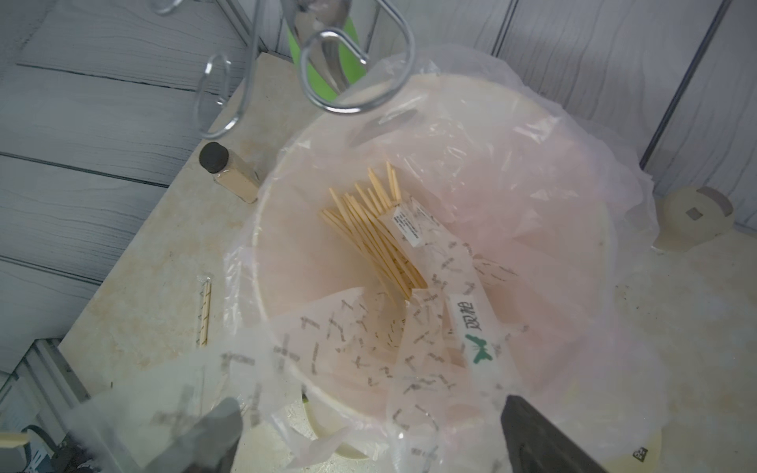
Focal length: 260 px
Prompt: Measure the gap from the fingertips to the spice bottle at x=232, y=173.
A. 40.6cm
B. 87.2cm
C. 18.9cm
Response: A

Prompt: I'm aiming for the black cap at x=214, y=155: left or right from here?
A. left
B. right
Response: A

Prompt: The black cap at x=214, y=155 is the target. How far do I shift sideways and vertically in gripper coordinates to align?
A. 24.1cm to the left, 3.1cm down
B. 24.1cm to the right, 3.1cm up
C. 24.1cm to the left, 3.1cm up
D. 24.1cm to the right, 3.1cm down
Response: C

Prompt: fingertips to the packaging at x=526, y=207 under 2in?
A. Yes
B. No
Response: B

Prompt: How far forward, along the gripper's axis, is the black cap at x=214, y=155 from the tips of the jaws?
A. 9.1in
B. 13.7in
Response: B

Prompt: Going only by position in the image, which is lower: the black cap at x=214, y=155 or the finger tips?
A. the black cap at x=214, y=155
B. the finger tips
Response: B

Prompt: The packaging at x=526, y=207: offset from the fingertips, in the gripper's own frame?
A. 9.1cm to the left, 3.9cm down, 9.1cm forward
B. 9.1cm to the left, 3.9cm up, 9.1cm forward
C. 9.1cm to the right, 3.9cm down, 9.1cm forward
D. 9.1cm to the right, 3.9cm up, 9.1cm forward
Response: D

